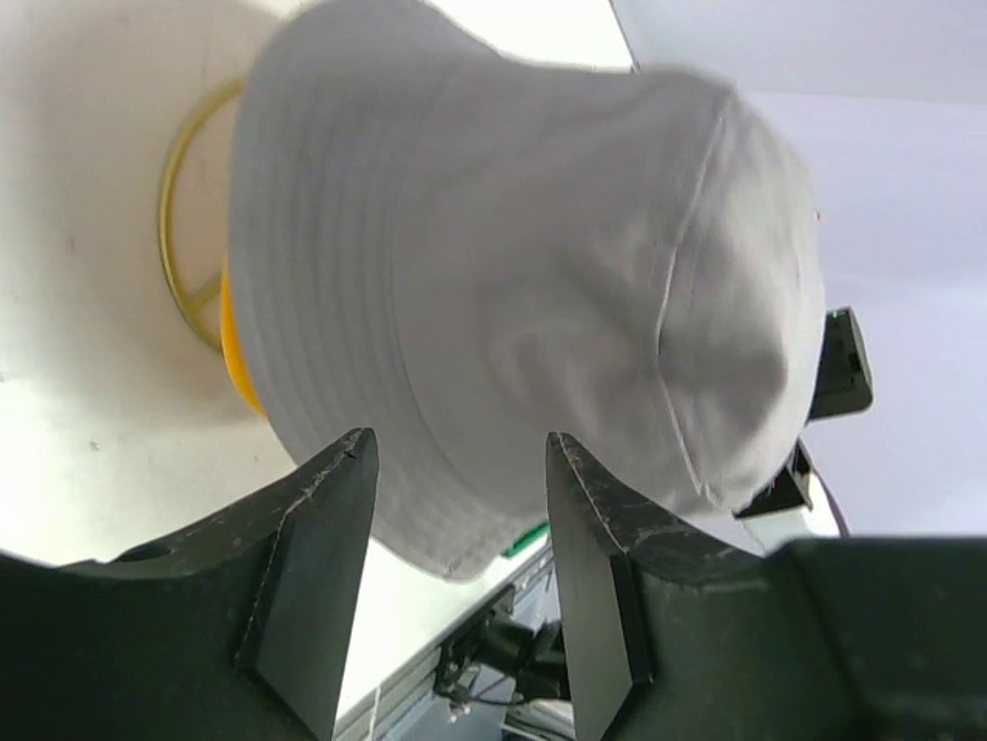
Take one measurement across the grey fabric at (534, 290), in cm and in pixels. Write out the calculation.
Real span ≈ 18.6 cm
Edge pixels: (233, 290), (821, 290)
Span in pixels = 821 - 233 = 588 px
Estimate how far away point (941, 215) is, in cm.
79.6
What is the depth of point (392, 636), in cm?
54.6
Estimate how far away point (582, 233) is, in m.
0.160
